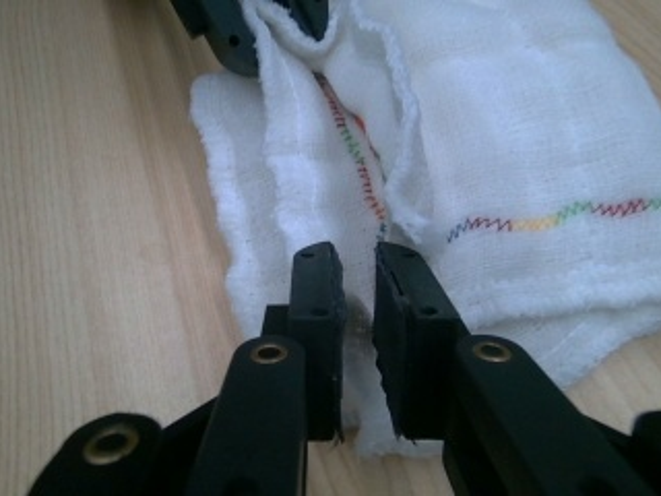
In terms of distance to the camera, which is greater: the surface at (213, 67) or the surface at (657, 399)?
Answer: the surface at (213, 67)
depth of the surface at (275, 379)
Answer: roughly 6.2 centimeters
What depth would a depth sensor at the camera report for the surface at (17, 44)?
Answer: roughly 18.3 centimeters
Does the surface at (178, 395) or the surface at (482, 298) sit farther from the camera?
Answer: the surface at (178, 395)
